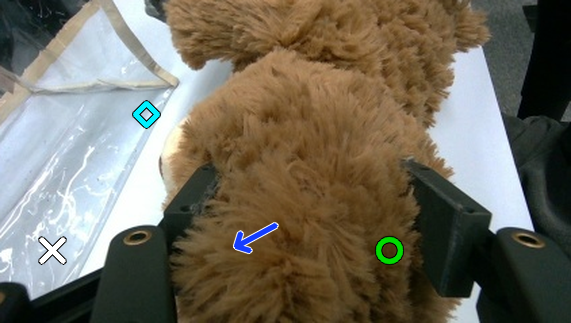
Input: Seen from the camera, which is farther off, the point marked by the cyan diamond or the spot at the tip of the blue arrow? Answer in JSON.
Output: {"value": "point marked by the cyan diamond"}
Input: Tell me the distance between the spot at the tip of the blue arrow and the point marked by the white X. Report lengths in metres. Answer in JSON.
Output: {"value_m": 0.247}
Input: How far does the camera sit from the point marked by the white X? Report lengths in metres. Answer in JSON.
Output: {"value_m": 0.231}
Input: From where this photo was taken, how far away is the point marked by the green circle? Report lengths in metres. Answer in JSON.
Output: {"value_m": 0.074}
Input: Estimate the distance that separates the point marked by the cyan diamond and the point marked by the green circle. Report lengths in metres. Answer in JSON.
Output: {"value_m": 0.280}
